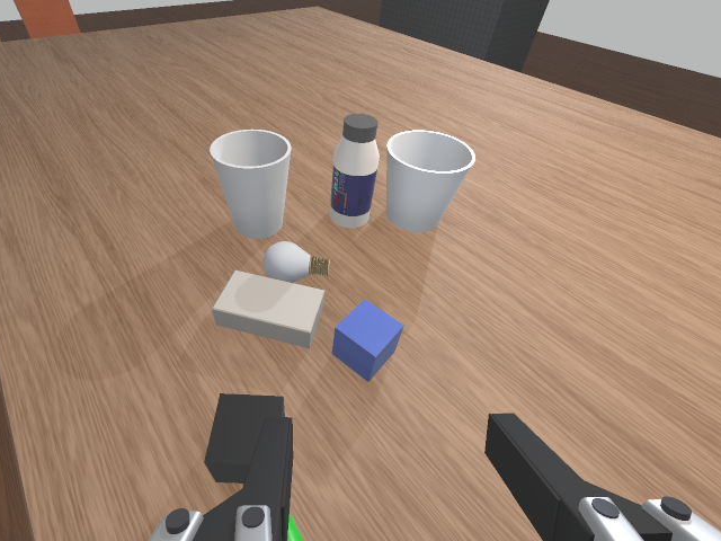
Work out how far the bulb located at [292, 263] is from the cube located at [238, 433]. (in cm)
About 13.8 cm

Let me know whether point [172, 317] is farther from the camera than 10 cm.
Yes

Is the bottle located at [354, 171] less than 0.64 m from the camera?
Yes

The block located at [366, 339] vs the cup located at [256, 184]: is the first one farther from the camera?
No

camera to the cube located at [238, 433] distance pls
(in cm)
About 18.7 cm

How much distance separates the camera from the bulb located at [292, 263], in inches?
About 11.4 in

